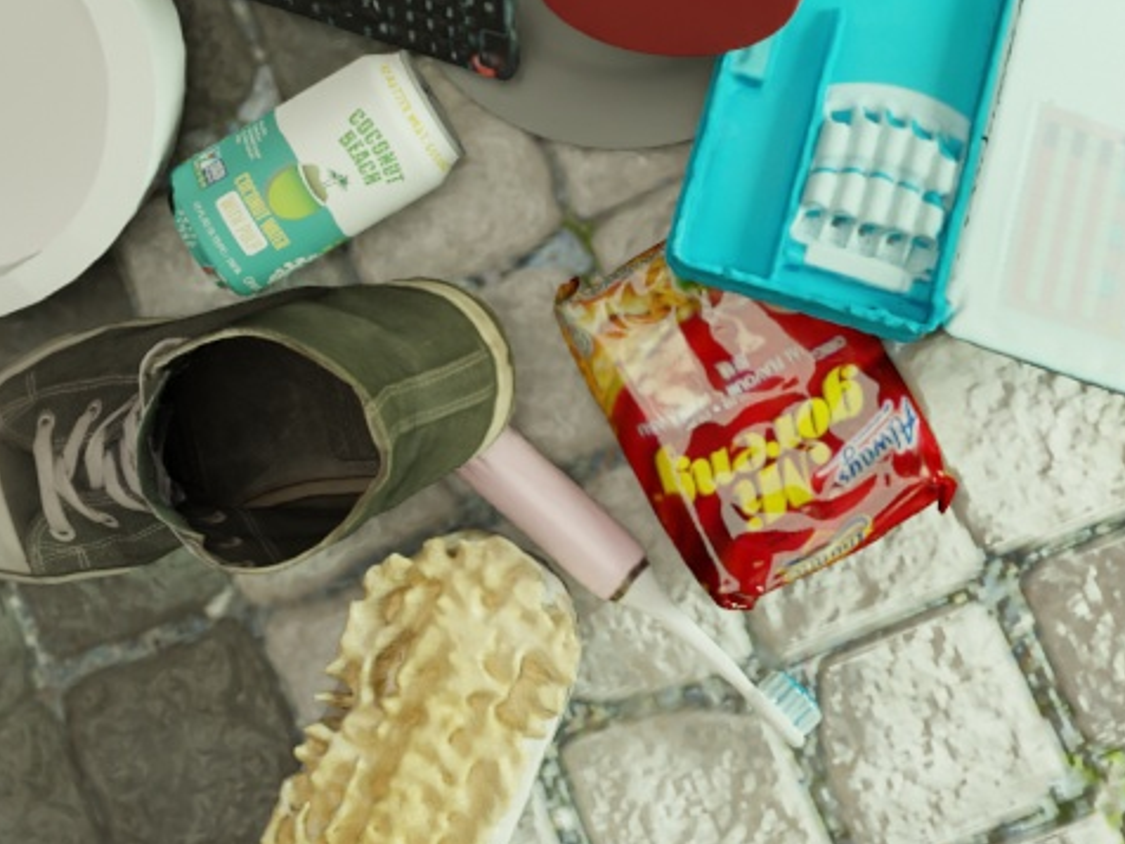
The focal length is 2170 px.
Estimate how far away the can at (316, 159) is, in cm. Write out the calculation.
Endpoints: (185, 247), (432, 103)
Physical span ≈ 10.4 cm
Span in the image = √((432 − 185)² + (247 − 103)²) = 286 px
Distance from the camera = focal length × physical span ÷ span in the image = 2170 × 10.4 ÷ 286 = 78.9 cm
